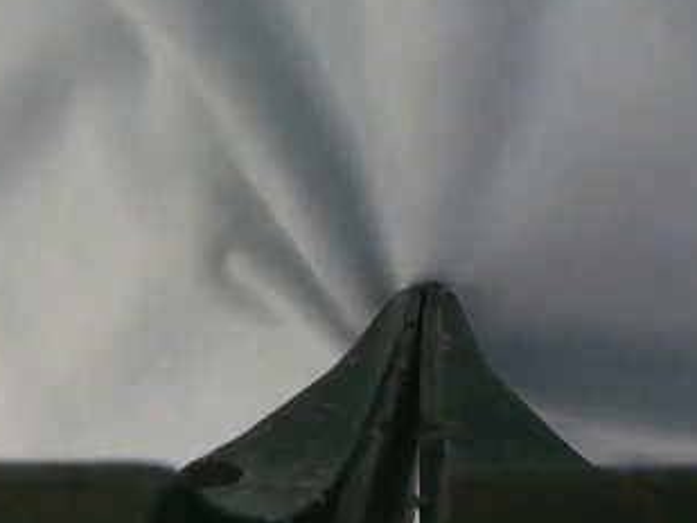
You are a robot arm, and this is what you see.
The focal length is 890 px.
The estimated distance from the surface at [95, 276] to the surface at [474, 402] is 9.8 centimetres.
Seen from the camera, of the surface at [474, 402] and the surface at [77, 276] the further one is the surface at [77, 276].
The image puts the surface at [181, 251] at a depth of 16.1 centimetres.
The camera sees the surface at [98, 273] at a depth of 17.1 centimetres.
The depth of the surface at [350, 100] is 13.3 centimetres.
